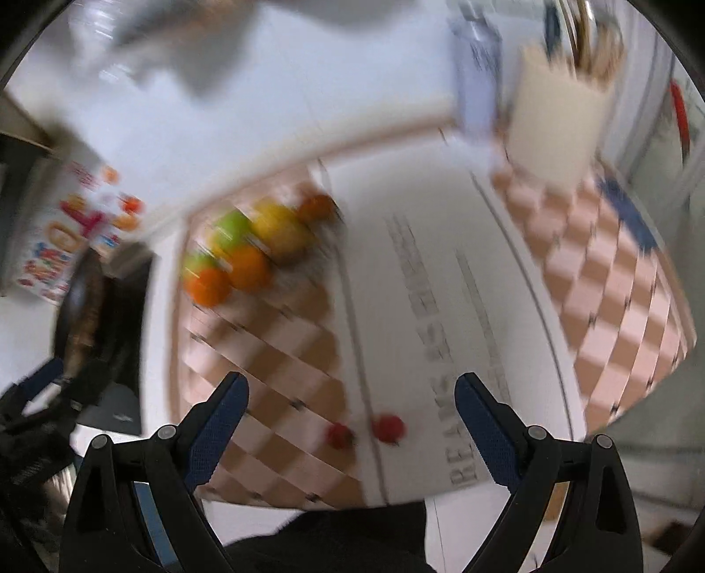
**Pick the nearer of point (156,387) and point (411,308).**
point (411,308)

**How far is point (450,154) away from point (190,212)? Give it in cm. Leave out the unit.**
54.6

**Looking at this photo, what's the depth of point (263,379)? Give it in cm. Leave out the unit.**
33.6

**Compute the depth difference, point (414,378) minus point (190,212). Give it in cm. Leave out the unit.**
-22.8

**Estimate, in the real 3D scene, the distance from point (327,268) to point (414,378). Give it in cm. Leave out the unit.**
18.4

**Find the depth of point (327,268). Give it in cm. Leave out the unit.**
37.0

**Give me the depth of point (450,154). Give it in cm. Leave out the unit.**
38.3

